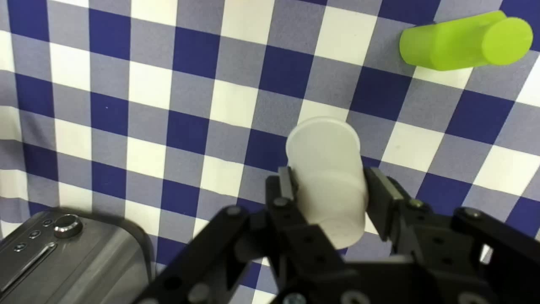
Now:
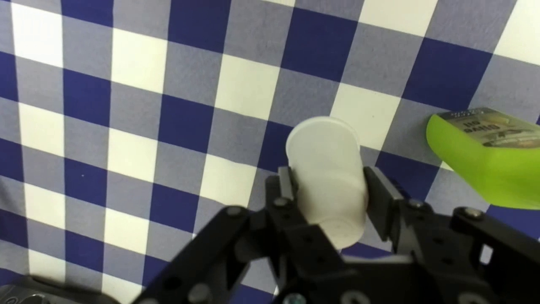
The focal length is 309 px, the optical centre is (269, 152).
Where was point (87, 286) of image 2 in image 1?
[112, 213]
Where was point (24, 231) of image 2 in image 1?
[54, 165]
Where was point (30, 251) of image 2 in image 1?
[60, 184]
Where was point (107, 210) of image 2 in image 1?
[128, 138]
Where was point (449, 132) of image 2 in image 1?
[415, 30]
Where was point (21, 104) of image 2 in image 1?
[51, 44]
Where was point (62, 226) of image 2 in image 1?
[89, 157]
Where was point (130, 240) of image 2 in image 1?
[149, 165]
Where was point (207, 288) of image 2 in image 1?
on the gripper
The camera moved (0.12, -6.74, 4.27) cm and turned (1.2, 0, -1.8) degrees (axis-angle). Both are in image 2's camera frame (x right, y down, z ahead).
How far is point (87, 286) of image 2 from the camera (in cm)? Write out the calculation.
Same point in image 1: (112, 213)
Lens distortion: small
Corrected for the turn = (112, 213) rotated by (-1.2, 0, 1.8) degrees = (109, 215)
Shift in y = 215 - 286 = -71 px
Pixels from centre = 215 - 152 = 63 px
Depth = (focal length × move down - pixels from centre × move ahead) / shift = (309 × (-6.74) - 63 × 4.27) / (-71) = (-2082.66 - 269.01) / (-71) = -2351.67 / (-71) = 33.1 cm
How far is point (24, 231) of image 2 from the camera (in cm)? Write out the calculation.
Same point in image 1: (54, 165)
Lens distortion: small
Corrected for the turn = (54, 165) rotated by (-1.2, 0, 1.8) degrees = (53, 165)
Shift in y = 165 - 231 = -66 px
Pixels from centre = 165 - 152 = 13 px
Depth = (focal length × move down - pixels from centre × move ahead) / shift = (309 × (-6.74) - 13 × 4.27) / (-66) = (-2082.66 - 55.51) / (-66) = -2138.17 / (-66) = 32.4 cm
